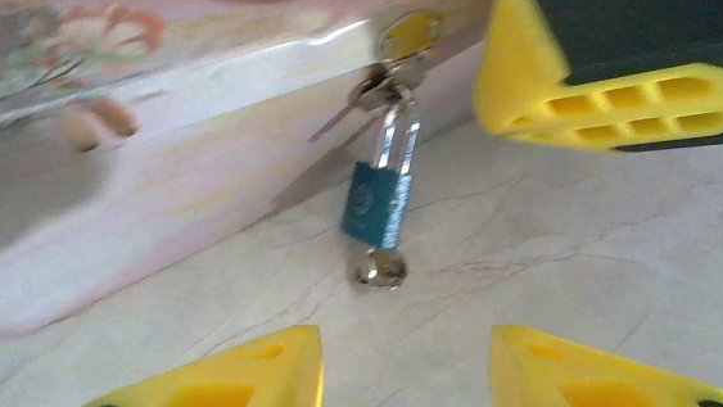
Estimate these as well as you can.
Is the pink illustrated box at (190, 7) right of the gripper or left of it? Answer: left
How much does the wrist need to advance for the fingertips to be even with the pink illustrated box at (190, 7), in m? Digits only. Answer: 0.043
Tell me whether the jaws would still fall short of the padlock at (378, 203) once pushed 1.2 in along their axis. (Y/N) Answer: Y.
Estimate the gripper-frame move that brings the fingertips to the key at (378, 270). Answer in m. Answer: left by 0.009, then down by 0.035, then forward by 0.069
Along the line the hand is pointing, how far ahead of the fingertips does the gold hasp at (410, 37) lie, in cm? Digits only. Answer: 6.6
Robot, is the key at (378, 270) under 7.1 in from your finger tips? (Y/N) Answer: Y.
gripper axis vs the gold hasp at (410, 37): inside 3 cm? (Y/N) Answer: N.
